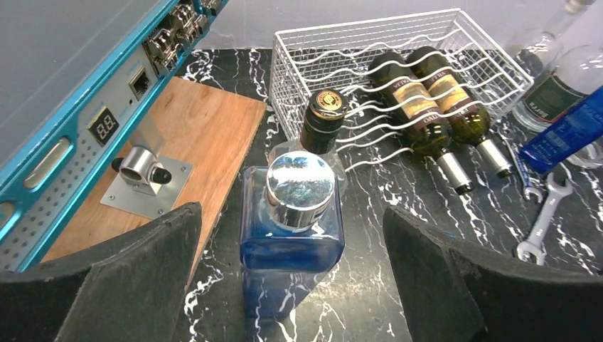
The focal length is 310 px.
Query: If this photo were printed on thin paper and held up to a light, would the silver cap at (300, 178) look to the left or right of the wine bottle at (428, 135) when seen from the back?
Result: Right.
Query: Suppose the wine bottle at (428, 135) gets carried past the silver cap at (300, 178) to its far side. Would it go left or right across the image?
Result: Left.
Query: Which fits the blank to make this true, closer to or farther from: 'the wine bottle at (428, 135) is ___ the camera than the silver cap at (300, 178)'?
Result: Farther from.
